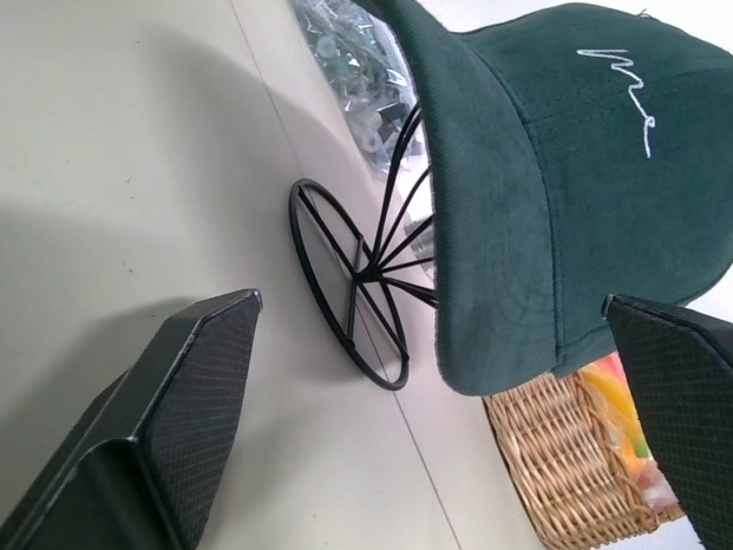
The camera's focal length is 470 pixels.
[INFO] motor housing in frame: False
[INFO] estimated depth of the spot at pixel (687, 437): 7.5 cm
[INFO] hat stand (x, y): (360, 277)
